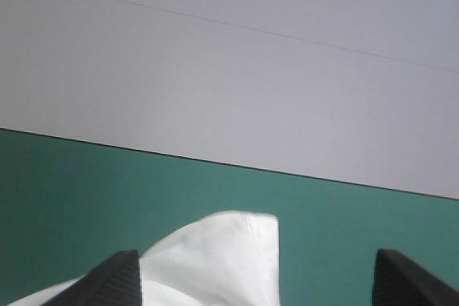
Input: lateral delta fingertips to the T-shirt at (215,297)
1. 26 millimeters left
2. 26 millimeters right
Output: 1
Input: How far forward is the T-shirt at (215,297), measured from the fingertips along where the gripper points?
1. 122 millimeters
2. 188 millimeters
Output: 1
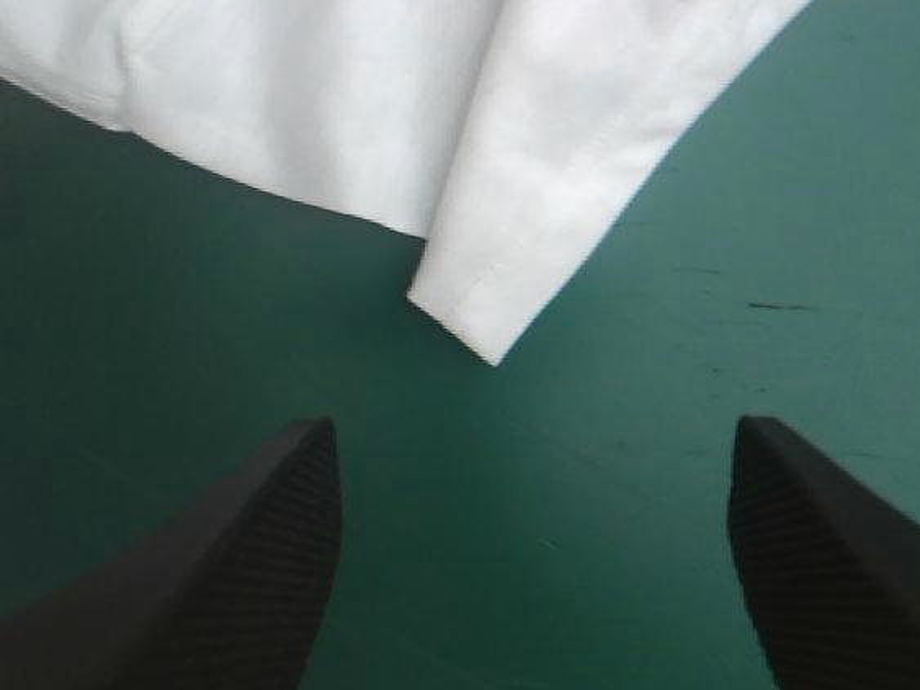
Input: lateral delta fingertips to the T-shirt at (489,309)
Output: 11 millimeters left
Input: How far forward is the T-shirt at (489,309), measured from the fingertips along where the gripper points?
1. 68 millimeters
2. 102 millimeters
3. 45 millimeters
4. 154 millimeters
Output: 2
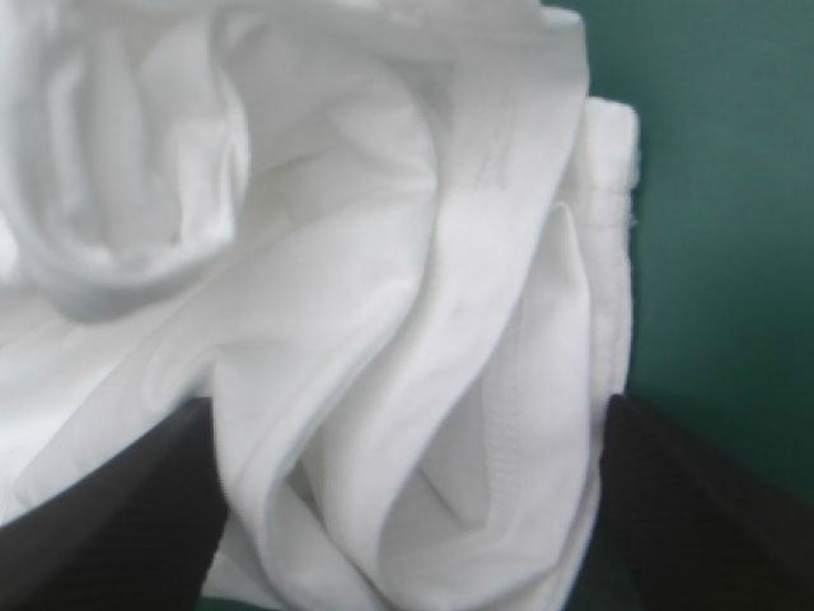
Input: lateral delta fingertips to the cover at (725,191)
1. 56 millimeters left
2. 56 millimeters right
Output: 2
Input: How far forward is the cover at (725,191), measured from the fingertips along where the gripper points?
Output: 9 millimeters
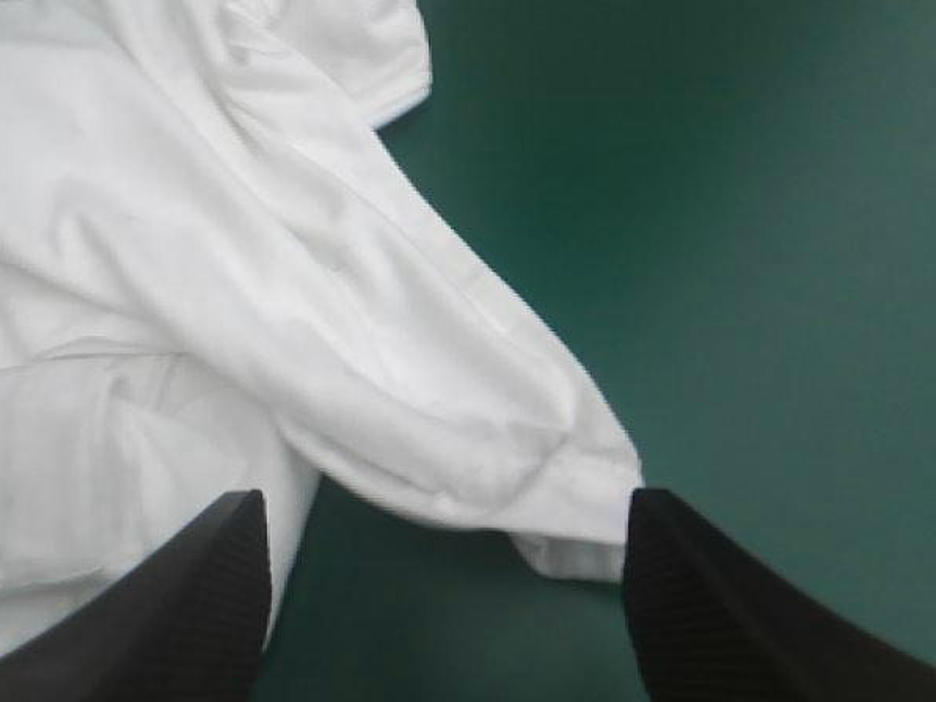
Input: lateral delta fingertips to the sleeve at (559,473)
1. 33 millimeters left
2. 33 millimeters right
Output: 2
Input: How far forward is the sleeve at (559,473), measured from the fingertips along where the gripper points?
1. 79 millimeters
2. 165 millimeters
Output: 1
